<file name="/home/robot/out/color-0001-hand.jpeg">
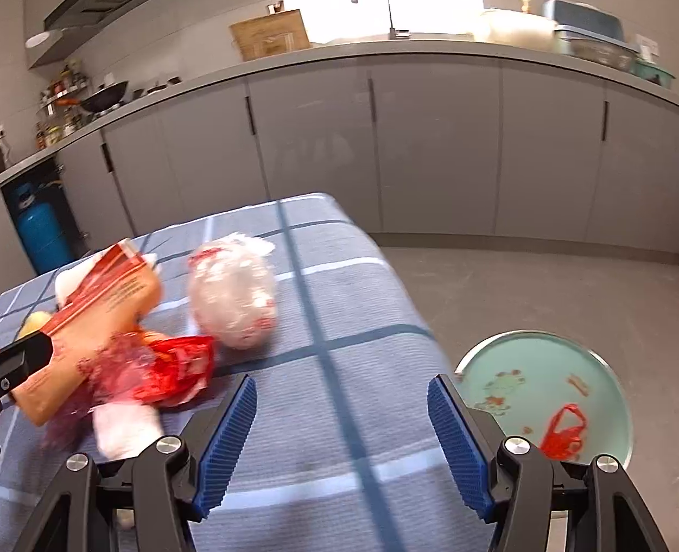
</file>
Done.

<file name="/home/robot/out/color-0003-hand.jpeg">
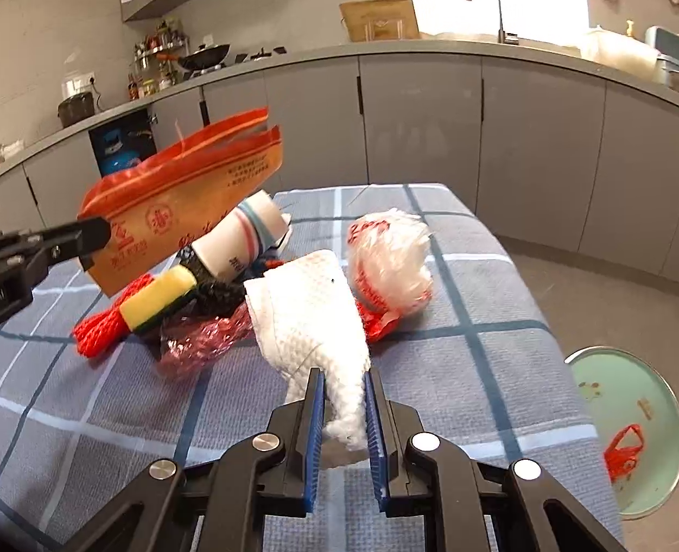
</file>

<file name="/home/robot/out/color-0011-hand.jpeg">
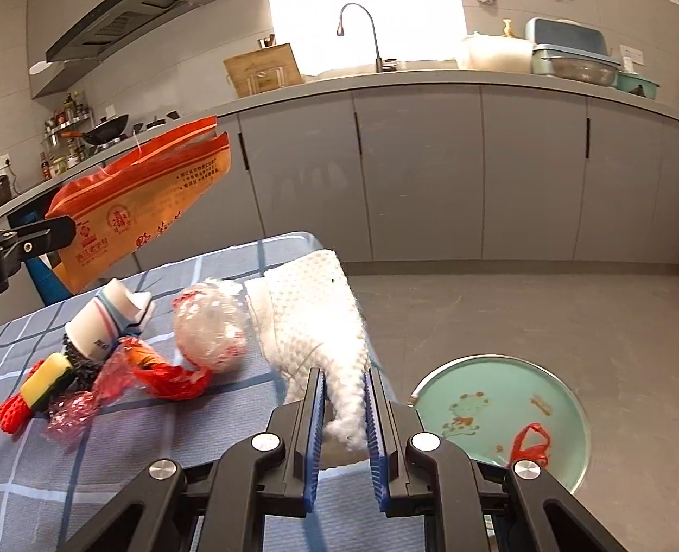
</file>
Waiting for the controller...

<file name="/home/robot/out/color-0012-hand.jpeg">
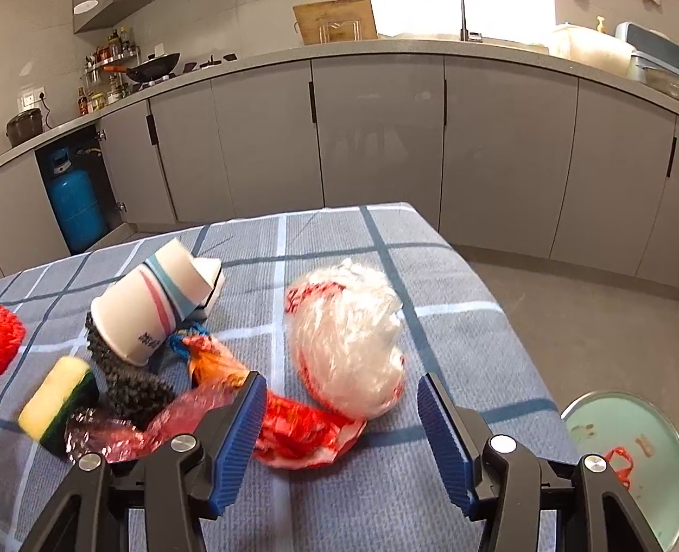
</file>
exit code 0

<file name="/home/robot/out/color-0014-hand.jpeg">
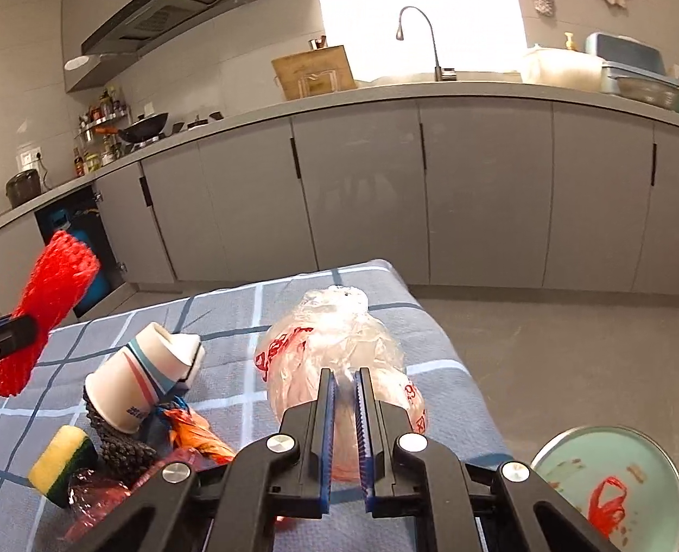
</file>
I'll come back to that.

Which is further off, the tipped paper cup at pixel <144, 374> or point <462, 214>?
point <462, 214>
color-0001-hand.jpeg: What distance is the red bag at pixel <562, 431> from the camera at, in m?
approx. 0.334 meters
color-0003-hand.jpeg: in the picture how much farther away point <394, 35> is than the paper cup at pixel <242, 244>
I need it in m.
approx. 0.923 meters
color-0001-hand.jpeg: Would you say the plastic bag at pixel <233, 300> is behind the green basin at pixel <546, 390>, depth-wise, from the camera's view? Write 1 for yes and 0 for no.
0
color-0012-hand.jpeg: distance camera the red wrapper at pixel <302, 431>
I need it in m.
approx. 0.151 meters
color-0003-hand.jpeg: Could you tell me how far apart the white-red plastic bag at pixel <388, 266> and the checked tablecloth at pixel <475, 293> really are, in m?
approx. 0.101 meters
